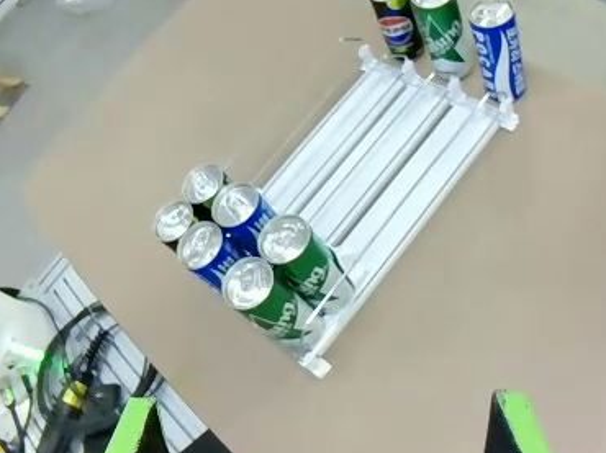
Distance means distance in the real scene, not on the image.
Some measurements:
| est. distance pixel (467,46) to pixel (310,321) | 39.3 centimeters |
| pixel (410,398) camera range | 57.2 centimeters |
| closer one (pixel (200,342), pixel (310,321)) | pixel (310,321) |
| lens-to-pixel (467,46) distance | 70.6 centimeters |
| pixel (269,157) observed depth | 80.0 centimeters |
